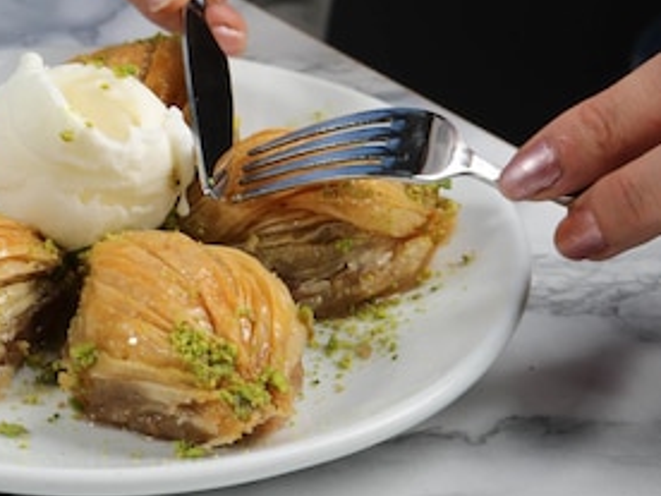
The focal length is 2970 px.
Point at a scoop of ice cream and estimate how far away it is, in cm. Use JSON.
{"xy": [82, 152], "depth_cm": 76.7}
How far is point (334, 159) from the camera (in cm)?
78.4
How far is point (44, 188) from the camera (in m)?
0.774
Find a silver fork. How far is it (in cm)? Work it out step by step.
Position in the image: (358, 154)
Opposite edges: (219, 171), (465, 142)
Size in the image = √((465 − 219)² + (171 − 142)²) = 248 px
True size ≈ 6.5 cm
Distance from the camera = focal length × true size / size in the image = 2970 × 6.5 / 248 = 77.8 cm
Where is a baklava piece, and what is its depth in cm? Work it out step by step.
Position in the image: (183, 341)
Opposite edges: (77, 310), (300, 374)
Size in the image = √((300 − 77)² + (374 − 310)²) = 232 px
True size ≈ 5.6 cm
Distance from the camera = focal length × true size / size in the image = 2970 × 5.6 / 232 = 71.7 cm
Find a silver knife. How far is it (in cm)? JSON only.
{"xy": [207, 92], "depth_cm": 83.5}
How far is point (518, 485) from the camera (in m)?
0.739
